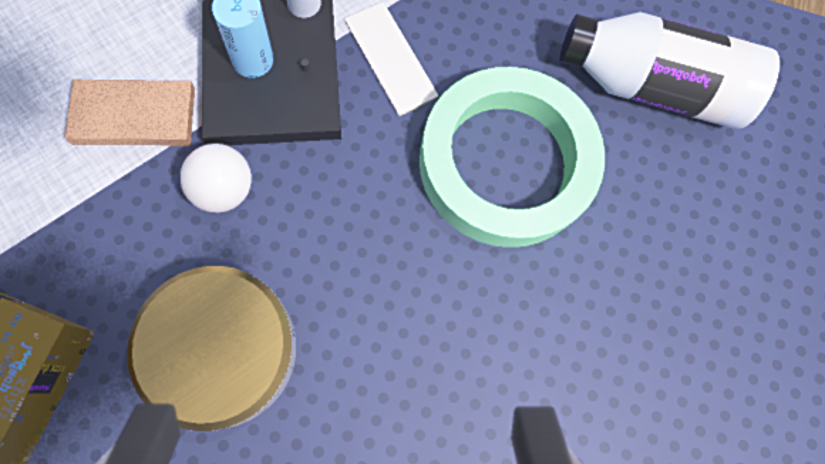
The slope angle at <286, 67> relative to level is 0°.
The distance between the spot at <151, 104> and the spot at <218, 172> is 8 cm.
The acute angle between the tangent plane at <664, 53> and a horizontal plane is 21°.
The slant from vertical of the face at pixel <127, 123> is 90°.
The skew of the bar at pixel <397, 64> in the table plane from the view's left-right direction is 62°.
